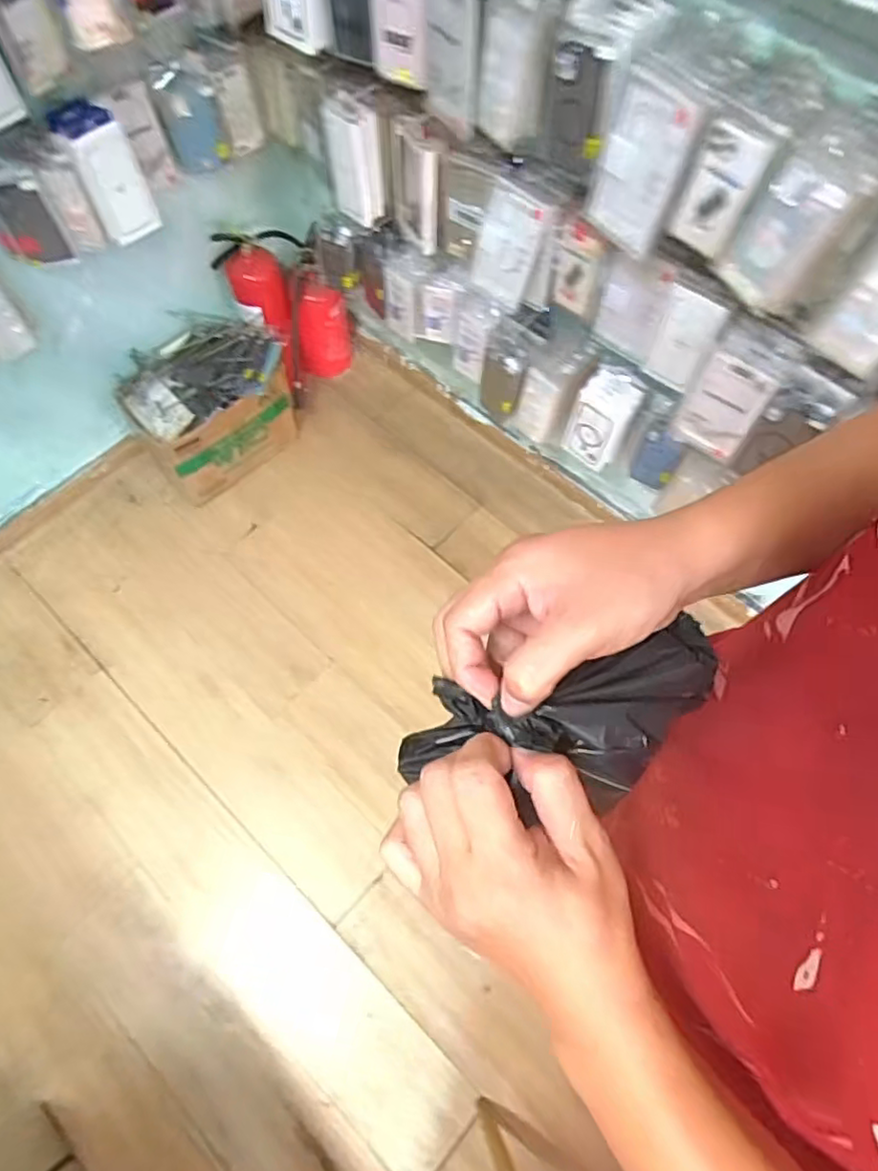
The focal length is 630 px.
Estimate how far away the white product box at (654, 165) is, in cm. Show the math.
Edge pixels: (674, 77), (613, 243)
Real size ≈ 23.0 cm
Apparent size = sqrt((674 - 613)^2 + (243 - 77)^2) = 177 px
Distance = focal length * real size / apparent size = 630 * 23.0 / 177 = 81.9 cm
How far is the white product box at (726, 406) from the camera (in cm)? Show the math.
Edge pixels: (750, 364), (696, 448)
Real size ≈ 15.5 cm
Apparent size = sqrt((750 - 696)^2 + (448 - 364)^2) = 100 px
Distance = focal length * real size / apparent size = 630 * 15.5 / 100 = 97.7 cm
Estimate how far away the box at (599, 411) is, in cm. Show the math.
Edge pixels: (626, 368), (578, 461)
Real size ≈ 20.5 cm
Apparent size = sqrt((626 - 578)^2 + (461 - 368)^2) = 105 px
Distance = focal length * real size / apparent size = 630 * 20.5 / 105 = 123.0 cm
